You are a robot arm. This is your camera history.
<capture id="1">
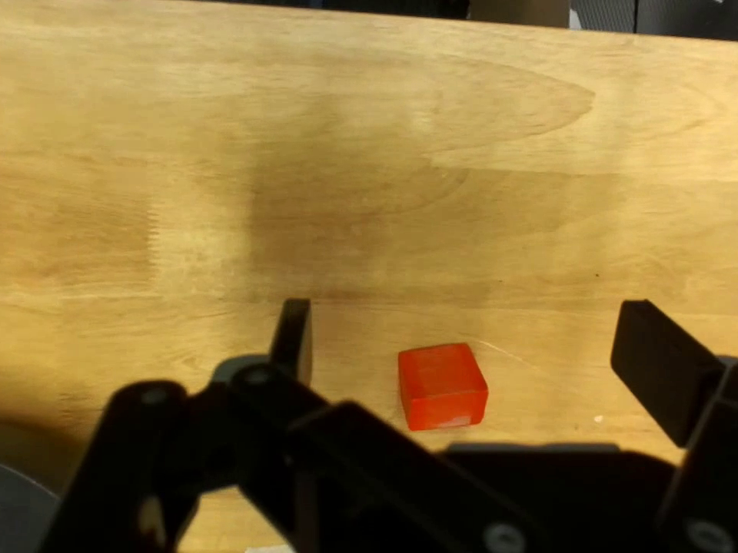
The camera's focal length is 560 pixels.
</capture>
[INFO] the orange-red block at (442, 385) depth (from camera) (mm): 279
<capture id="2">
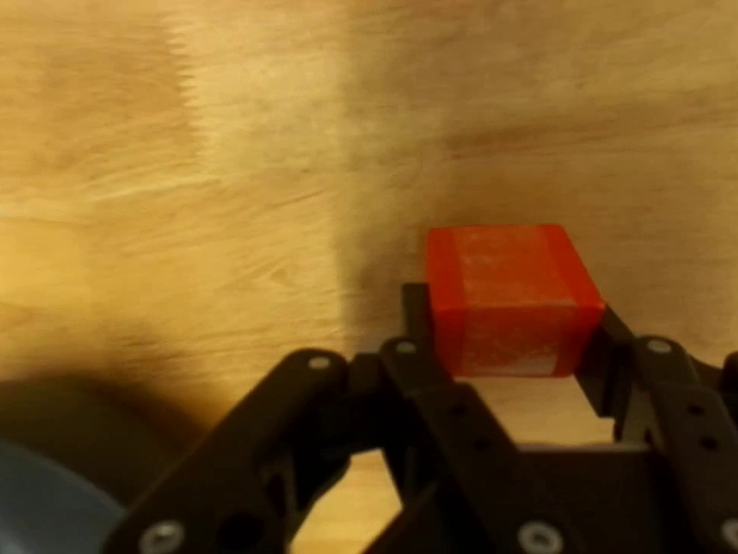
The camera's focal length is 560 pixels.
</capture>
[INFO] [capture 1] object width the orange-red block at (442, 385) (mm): 43
